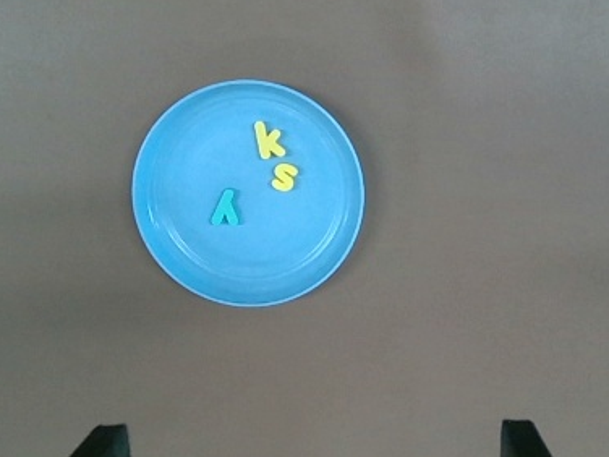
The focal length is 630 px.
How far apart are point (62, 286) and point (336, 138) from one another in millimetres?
283

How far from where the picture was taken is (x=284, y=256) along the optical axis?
1.882 ft

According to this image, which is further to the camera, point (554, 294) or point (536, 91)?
point (554, 294)

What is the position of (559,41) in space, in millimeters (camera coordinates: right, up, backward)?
(225, 165, -530)

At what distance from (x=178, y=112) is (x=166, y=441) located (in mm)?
318

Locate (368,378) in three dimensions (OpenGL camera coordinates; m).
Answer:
(0.062, -0.144, -0.608)

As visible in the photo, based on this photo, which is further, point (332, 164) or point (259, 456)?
point (259, 456)

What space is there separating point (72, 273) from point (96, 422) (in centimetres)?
14.9

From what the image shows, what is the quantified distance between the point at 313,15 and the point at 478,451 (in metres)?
0.448

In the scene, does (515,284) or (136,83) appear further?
(515,284)

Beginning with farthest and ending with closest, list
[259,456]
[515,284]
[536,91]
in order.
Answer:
[259,456]
[515,284]
[536,91]

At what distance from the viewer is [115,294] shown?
0.593 m

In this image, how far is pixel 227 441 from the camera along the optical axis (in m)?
0.627

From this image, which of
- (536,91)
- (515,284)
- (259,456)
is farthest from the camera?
(259,456)

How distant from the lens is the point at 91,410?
62.1 centimetres

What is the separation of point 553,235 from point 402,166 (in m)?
0.158

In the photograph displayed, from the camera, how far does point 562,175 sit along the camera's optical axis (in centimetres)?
55.8

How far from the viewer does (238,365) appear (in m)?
0.608

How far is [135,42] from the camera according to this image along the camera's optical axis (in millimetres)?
540

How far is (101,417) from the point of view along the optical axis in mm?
623

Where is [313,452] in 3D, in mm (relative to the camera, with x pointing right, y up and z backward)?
(10, -220, -628)

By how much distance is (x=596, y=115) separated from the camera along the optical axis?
1.785 feet
